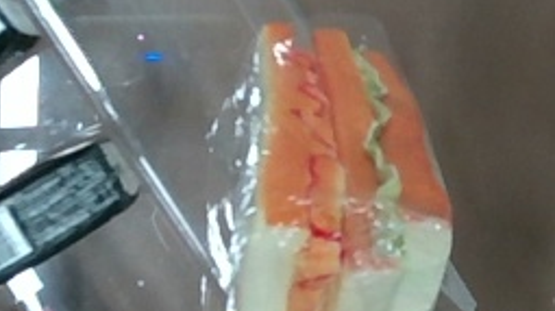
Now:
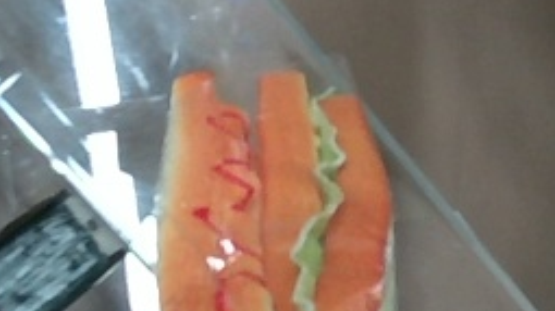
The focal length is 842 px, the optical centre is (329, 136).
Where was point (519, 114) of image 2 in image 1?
[449, 151]
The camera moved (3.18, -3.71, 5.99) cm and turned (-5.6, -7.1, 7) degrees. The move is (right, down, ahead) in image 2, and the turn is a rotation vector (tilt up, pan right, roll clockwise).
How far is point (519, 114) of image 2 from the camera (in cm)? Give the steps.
Same point in image 1: (449, 151)
Lens distortion: small
Corrected for the turn = (449, 151) rotated by (5.6, 7.1, -7) degrees = (554, 46)
Parallax in y = 46 - 114 = -68 px
Pixels from centre = 46 - 136 = -90 px
Depth = (focal length * move down - pixels from centre * move ahead) / parallax = (842 * (-3.71) - (-90) * 5.99) / (-68) = (-3123.82 - (-539.1)) / (-68) = -2584.72 / (-68) = 38.0 cm
